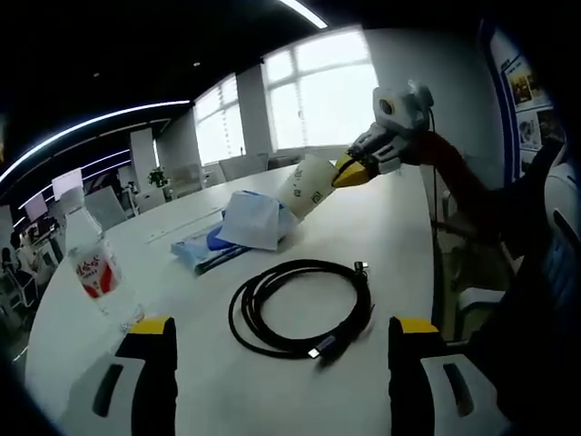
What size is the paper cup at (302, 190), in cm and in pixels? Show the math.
Physical span ≈ 8.2 cm
Opposite edges: (287, 207), (329, 163)
Span in pixels = √((329 - 287)² + (207 - 163)²) = 61 px
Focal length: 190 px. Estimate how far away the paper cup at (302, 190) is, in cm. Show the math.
Distance = focal length · physical span / span in pixels = 190 · 8.2 / 61 = 25.5 cm
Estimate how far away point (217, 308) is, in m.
0.195
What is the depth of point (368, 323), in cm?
15.1
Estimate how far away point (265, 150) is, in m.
3.029
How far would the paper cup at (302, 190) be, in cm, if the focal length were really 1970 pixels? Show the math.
Distance = focal length · physical span / span in pixels = 1970 · 8.2 / 61 = 264.8 cm
